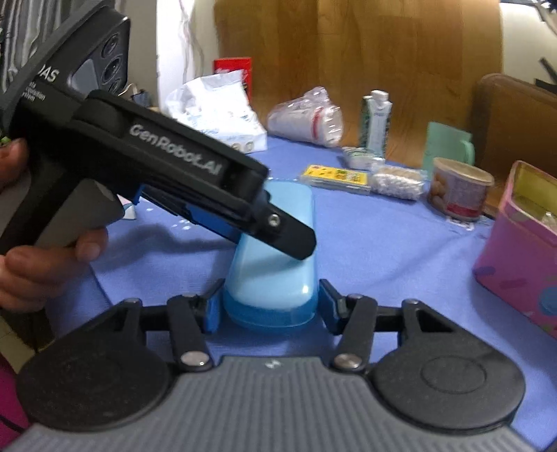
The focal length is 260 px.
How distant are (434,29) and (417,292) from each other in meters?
0.496

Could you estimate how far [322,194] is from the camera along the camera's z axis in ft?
0.955

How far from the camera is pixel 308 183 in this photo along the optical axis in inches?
12.24

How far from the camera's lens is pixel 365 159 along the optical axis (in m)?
0.363

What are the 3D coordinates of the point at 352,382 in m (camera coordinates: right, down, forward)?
(0.018, 0.036, 0.049)

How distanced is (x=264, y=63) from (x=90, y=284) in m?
0.653

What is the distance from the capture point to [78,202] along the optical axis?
9.2cm

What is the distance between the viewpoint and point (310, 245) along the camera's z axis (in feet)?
0.387

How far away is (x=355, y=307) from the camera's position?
0.085 m

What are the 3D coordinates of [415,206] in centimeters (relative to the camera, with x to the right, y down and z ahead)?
(16.8, -2.0, 27.0)

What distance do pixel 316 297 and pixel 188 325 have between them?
0.061 metres

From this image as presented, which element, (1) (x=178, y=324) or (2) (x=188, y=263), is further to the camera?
(2) (x=188, y=263)

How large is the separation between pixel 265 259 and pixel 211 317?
0.134 ft

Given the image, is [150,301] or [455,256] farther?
[455,256]

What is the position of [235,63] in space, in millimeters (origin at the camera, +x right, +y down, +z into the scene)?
(-81, -359, 503)

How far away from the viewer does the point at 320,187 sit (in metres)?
0.307

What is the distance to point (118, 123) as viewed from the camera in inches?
2.93

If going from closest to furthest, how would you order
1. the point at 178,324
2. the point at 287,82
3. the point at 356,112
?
1. the point at 178,324
2. the point at 356,112
3. the point at 287,82

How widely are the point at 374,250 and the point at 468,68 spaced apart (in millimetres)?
436

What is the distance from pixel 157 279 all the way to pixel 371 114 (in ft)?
1.346

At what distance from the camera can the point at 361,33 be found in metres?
0.416

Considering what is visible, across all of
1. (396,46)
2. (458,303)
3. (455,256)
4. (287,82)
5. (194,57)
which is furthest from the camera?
(194,57)

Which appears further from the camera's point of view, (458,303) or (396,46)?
(396,46)
